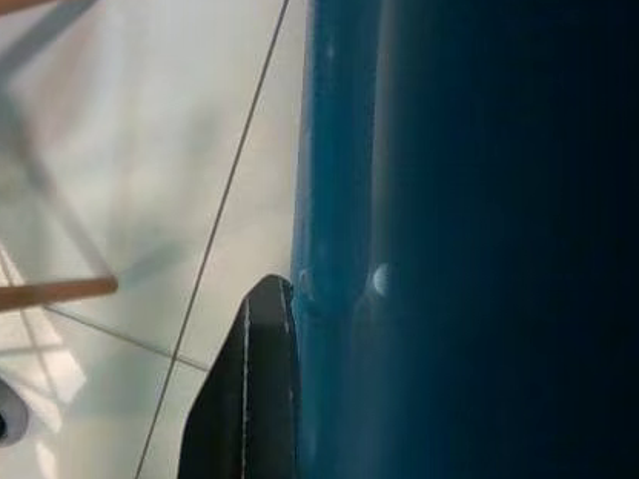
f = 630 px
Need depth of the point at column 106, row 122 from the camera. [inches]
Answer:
23.9 in.
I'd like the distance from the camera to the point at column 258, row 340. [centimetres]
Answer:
8.6 cm.
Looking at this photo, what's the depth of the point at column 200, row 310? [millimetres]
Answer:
681 mm.
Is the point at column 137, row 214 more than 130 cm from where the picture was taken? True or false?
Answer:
False.
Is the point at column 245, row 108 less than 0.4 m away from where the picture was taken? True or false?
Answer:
False.
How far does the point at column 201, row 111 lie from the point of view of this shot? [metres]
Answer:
0.596 m.
